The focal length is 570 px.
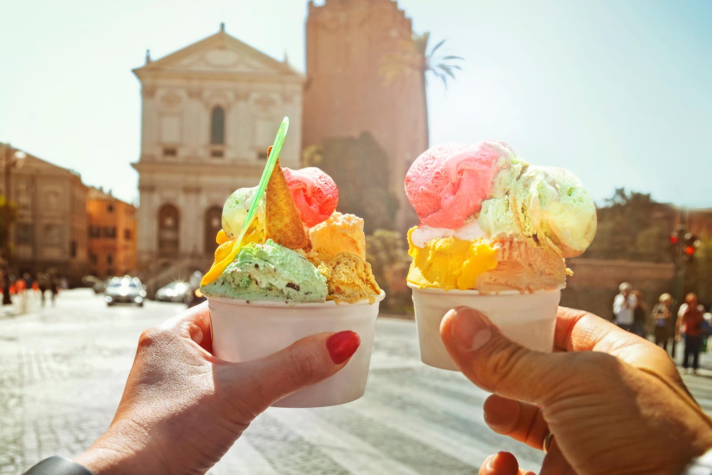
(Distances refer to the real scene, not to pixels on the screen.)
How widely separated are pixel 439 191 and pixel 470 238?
25 centimetres

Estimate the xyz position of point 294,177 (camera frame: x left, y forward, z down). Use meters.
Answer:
(0.26, 2.38, -0.25)

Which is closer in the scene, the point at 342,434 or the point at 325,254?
the point at 325,254

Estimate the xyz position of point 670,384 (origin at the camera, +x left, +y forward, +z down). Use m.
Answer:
(-0.78, 1.42, 0.36)

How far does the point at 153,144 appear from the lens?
126ft

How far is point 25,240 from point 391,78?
3933 cm

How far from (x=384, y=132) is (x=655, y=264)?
2832cm

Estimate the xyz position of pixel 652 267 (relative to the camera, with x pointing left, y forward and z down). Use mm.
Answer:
(-9200, 17672, 933)

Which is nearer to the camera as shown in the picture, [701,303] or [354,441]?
[354,441]

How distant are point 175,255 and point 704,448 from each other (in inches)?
1554

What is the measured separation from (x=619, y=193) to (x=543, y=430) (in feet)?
54.8

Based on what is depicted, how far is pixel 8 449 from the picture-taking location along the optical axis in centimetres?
614

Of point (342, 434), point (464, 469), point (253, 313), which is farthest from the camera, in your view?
point (342, 434)

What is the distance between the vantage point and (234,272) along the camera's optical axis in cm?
197

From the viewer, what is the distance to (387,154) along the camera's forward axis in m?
43.4

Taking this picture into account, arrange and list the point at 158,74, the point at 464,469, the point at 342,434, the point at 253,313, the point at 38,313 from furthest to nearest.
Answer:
the point at 158,74, the point at 38,313, the point at 342,434, the point at 464,469, the point at 253,313

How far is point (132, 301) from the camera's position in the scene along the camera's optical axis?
27.1m

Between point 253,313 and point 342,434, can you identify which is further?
point 342,434

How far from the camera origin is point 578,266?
51.6 ft

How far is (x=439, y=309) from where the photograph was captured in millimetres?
2025

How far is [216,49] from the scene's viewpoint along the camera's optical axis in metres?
38.2

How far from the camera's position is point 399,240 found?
71.3 ft

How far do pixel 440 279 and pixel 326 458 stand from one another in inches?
179
